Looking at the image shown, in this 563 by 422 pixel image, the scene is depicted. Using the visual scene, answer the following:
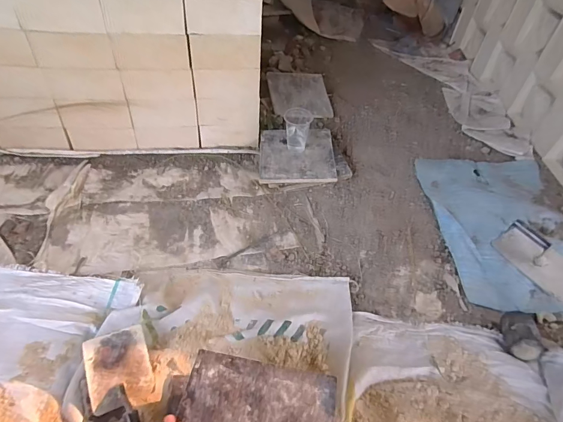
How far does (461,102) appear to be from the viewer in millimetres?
1486

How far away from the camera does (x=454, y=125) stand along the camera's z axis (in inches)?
54.19

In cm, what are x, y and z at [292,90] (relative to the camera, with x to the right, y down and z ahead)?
(4.4, -47.8, 142.0)

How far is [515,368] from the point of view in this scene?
78.0 centimetres

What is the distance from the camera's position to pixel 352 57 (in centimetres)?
173.9

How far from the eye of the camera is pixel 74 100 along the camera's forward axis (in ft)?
3.41

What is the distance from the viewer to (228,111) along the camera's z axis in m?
1.12

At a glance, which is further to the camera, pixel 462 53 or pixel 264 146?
pixel 462 53

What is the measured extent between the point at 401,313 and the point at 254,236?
42.1 centimetres

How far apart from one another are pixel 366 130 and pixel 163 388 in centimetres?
107.2

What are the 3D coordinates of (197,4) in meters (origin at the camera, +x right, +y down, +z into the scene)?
(-0.213, -0.525, 0.909)

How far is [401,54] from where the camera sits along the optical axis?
5.815ft

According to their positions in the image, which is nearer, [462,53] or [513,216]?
[513,216]

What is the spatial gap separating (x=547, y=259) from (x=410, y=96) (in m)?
0.84

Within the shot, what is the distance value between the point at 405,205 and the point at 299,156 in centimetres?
36.0

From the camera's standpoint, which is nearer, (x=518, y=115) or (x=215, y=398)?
(x=215, y=398)

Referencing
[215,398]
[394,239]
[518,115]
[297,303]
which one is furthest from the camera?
[518,115]

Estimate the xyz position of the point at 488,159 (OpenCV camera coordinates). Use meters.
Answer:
(0.716, -0.179, 1.235)

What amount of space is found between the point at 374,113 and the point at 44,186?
3.845ft

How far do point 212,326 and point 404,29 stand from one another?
5.790 feet

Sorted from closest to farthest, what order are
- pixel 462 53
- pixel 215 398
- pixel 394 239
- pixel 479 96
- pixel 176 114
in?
pixel 215 398 → pixel 394 239 → pixel 176 114 → pixel 479 96 → pixel 462 53

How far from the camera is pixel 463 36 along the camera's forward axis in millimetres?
1713

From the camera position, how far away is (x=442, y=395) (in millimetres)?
727
